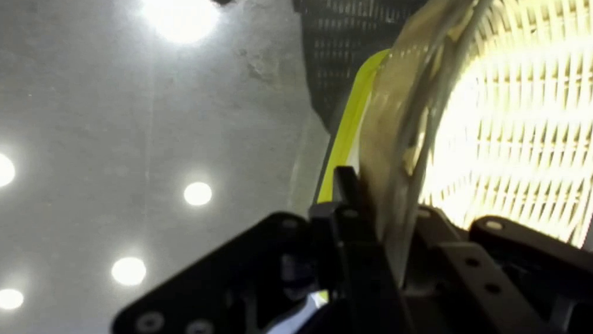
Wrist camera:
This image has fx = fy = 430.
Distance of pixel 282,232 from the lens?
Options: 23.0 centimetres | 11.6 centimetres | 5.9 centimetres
11.6 centimetres
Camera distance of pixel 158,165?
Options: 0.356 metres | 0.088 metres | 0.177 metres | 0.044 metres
0.356 metres
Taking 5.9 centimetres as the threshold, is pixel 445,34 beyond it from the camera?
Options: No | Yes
Yes
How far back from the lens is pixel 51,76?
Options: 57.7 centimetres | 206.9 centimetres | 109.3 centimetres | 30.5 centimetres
30.5 centimetres
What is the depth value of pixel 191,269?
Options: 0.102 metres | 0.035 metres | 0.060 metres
0.102 metres
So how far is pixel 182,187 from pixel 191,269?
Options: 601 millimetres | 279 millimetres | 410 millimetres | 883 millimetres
279 millimetres
